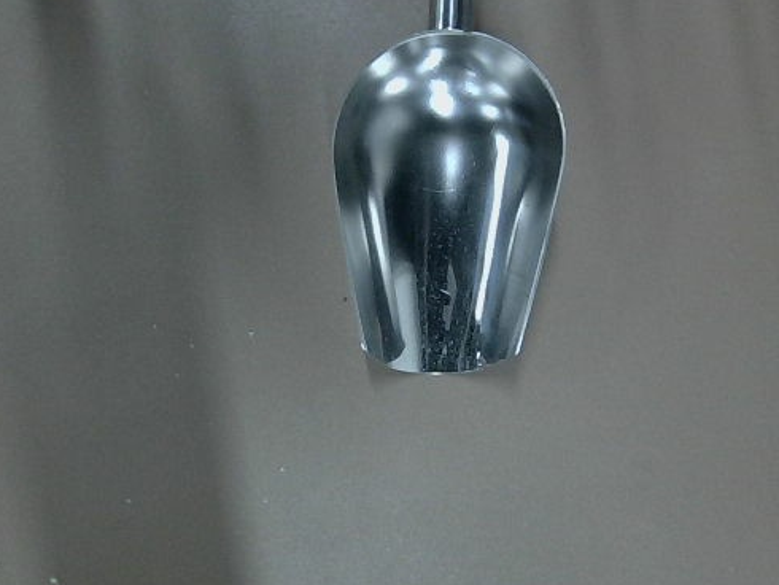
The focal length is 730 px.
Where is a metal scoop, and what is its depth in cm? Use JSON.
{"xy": [449, 137], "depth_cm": 31.0}
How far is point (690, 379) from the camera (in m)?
0.345
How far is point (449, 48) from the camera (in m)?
0.297
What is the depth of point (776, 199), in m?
0.348
